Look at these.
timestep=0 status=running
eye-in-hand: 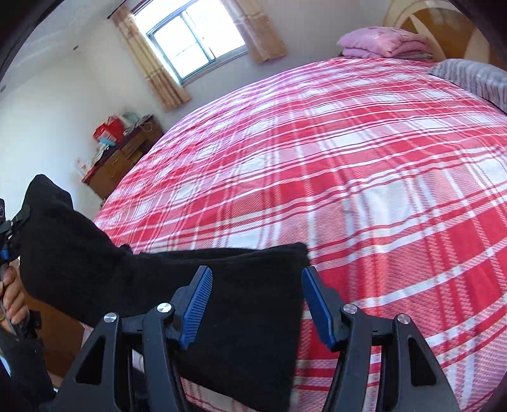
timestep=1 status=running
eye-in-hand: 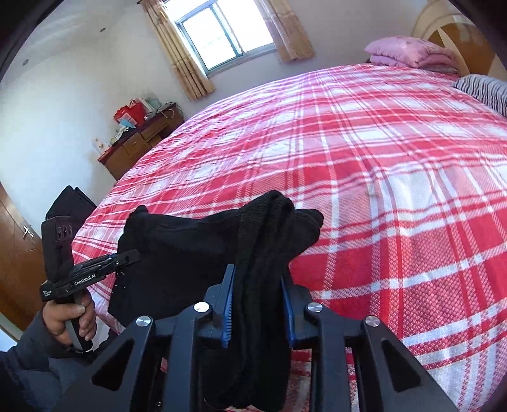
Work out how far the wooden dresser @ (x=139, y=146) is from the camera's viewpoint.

~178.8 centimetres

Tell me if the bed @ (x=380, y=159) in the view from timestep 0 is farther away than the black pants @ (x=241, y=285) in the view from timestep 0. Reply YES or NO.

YES

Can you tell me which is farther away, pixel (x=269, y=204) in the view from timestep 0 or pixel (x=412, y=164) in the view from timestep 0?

pixel (x=269, y=204) in the view from timestep 0

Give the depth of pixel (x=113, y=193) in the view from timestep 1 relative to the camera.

~62.3 centimetres

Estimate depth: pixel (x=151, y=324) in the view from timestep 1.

~6.3 centimetres

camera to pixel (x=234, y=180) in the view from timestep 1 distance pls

~30.6 centimetres

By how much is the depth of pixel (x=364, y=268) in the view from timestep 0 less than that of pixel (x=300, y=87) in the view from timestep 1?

56.7 centimetres

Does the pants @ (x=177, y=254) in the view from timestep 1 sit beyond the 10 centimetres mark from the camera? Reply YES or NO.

YES

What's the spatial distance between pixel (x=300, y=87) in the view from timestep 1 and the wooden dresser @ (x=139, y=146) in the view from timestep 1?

~185.5 centimetres

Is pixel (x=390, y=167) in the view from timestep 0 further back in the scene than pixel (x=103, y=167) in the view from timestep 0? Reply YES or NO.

NO

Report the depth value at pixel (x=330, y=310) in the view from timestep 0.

~7.3 centimetres

